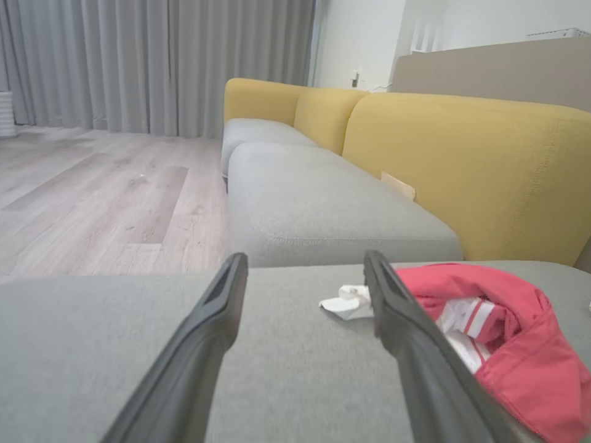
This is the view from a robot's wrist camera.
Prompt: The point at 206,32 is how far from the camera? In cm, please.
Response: 315.8 cm.

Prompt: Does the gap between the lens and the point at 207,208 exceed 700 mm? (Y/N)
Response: Y.

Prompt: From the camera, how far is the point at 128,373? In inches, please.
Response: 9.9 in.

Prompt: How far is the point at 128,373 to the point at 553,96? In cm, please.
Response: 124.8 cm.

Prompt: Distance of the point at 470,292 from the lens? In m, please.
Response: 0.292 m.

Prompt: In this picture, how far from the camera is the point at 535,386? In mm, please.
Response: 238 mm.

